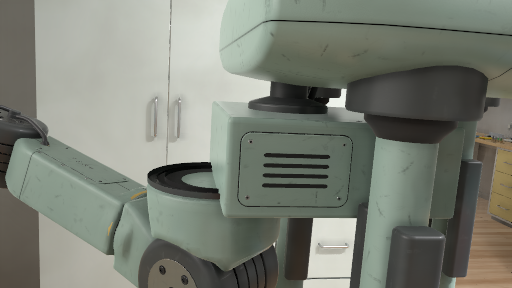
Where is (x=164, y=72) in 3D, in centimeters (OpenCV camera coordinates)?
(-33.7, -26.3, 155.4)

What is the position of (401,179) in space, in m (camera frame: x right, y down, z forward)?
(0.100, 0.024, 0.289)

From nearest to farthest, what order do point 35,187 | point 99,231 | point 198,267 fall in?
point 198,267 → point 99,231 → point 35,187

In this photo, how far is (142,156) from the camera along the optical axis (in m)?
1.591

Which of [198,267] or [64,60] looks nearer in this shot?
[198,267]

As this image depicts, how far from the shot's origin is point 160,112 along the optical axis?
5.168ft

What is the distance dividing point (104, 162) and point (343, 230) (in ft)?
3.281

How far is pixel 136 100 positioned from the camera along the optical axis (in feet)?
5.099

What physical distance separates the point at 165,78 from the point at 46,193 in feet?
3.614

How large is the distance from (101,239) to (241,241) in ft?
0.609

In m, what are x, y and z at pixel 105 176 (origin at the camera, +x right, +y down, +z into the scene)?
(-0.184, 0.040, 0.517)

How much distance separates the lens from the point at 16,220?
2090 mm

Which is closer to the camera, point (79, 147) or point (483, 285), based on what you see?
point (79, 147)

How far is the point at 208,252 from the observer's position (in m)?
0.367

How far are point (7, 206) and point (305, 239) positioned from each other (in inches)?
78.53

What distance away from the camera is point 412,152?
0.935 ft

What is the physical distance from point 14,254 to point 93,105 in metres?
1.097

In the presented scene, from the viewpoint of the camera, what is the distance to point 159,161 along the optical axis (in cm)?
160.4

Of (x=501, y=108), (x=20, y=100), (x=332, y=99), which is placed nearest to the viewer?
(x=332, y=99)

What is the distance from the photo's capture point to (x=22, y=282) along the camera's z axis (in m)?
2.143

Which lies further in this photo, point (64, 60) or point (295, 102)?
point (64, 60)

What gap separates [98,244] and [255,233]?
198mm

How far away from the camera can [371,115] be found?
293mm
